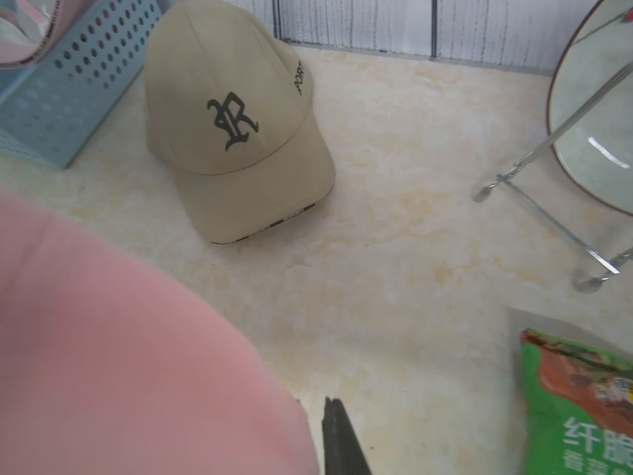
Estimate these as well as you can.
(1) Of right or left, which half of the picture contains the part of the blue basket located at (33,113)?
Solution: left
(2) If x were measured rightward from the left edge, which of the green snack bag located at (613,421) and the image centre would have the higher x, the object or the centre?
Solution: the object
